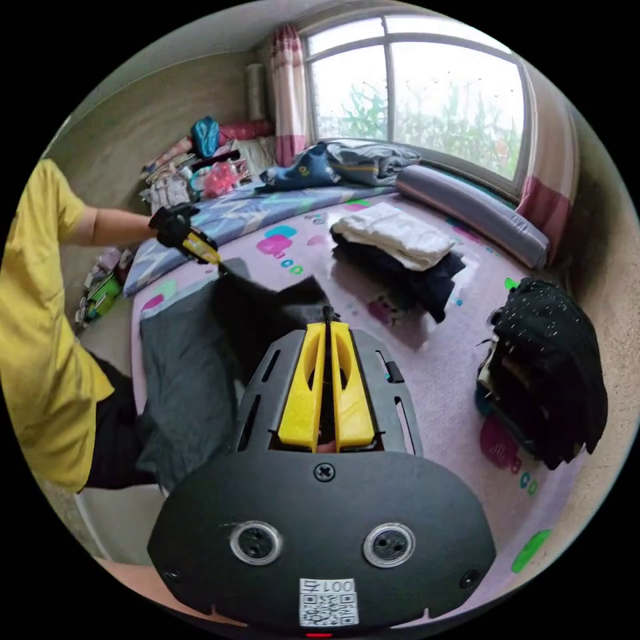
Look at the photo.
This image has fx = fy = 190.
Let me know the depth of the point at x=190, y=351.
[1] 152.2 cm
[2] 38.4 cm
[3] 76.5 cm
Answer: 2
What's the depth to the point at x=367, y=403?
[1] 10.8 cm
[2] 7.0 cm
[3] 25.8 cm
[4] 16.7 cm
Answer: 2
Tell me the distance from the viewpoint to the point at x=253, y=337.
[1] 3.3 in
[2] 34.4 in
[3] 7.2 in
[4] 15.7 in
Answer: 4
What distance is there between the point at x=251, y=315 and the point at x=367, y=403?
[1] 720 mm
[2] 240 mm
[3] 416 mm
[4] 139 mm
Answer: 3
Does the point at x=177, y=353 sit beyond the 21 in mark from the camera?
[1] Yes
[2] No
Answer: 2
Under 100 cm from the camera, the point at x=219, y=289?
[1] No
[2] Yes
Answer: 2
